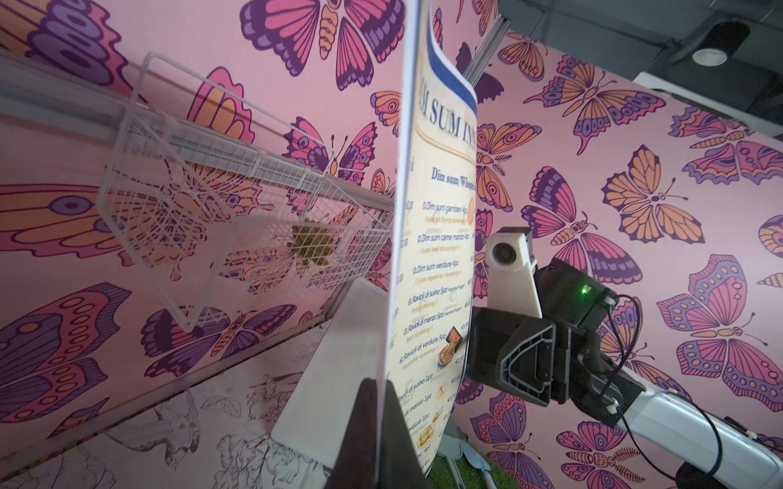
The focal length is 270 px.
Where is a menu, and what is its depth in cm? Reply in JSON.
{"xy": [430, 292], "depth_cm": 12.3}
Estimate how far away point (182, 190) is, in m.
0.32
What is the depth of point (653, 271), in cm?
61.8
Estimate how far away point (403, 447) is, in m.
0.07
